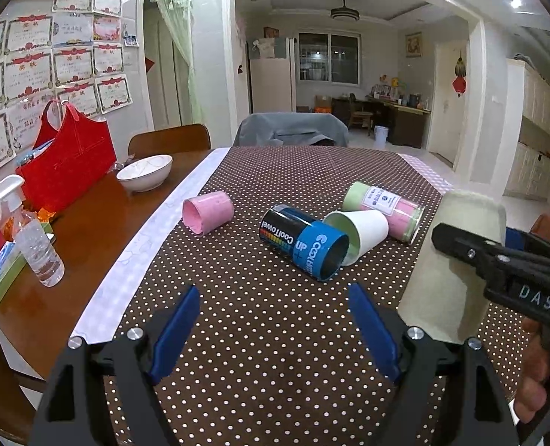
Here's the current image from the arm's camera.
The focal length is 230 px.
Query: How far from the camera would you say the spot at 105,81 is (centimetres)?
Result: Its depth is about 78.8 cm.
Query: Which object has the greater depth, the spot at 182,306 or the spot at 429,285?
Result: The spot at 429,285 is farther.
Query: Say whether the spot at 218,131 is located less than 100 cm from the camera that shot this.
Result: no
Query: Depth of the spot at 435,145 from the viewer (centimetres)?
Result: Close to 315.1 cm.
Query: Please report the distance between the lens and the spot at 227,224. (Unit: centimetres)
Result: 39.9 cm or so.
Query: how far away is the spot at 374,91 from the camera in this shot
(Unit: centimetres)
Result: About 400.1 cm.
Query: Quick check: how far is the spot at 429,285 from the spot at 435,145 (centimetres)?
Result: Looks like 430.0 cm.
